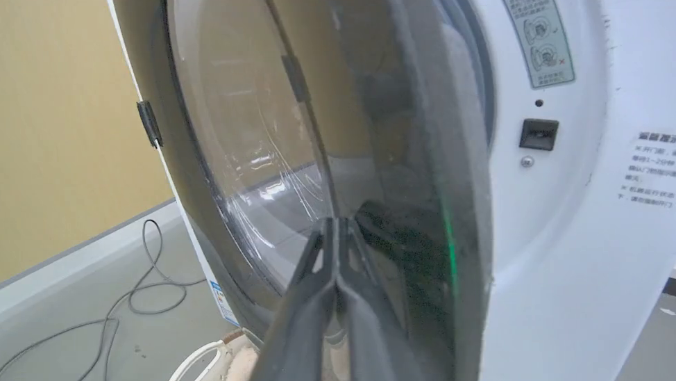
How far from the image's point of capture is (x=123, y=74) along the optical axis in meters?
0.991

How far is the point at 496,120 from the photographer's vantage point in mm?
273

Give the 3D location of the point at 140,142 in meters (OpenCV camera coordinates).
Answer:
(-0.623, -0.150, 1.059)

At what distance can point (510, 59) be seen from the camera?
250 mm

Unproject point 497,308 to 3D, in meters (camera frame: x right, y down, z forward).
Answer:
(0.158, 0.117, 0.331)

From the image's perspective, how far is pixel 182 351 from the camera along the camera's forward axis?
686 millimetres

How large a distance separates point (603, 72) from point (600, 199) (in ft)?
0.290

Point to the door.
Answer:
(416, 171)

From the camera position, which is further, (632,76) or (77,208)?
(77,208)

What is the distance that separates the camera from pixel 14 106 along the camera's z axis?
0.772 m

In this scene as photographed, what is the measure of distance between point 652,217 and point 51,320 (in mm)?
1150

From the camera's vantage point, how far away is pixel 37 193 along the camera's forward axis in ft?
2.769

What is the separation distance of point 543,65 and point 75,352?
97.7 centimetres

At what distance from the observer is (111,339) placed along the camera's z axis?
73.5cm

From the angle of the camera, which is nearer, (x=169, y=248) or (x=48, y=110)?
(x=48, y=110)

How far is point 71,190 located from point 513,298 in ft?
3.569

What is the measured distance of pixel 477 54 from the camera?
0.257 m

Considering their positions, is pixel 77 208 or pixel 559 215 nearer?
pixel 559 215
